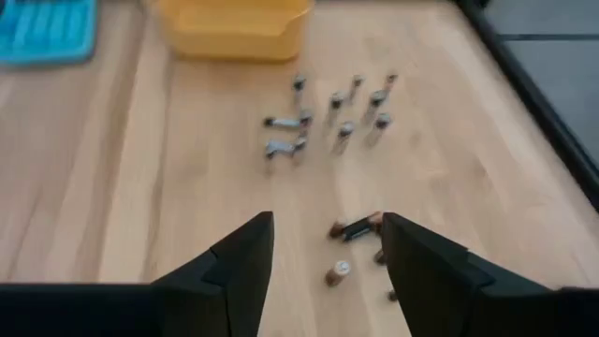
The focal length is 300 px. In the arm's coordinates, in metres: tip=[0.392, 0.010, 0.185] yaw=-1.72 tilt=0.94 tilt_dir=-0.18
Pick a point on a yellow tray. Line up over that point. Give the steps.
Yellow tray: at (215, 28)
Where the gripper would land: (302, 307)
Offset right in the picture: about -0.112 m
Offset up in the picture: about 0.308 m
Picture right, in the arm's axes = (cos(yaw), sin(yaw)) = (cos(-1.72), sin(-1.72)) = (-0.149, -0.989)
Picture up, in the arm's axes = (-sin(yaw), cos(yaw)) = (0.989, -0.149)
Move = offset right * picture right + offset up * picture up = -0.112 * (-0.149, -0.989) + 0.308 * (0.989, -0.149) = (0.321, 0.065) m
New position = tip + move = (0.392, 0.010) + (0.321, 0.065) = (0.713, 0.075) m
Distance to move = sqrt(0.321^2 + 0.065^2) = 0.328 m
Lined up before moving (within 0.02 m)? 0.328 >= 0.02, so no
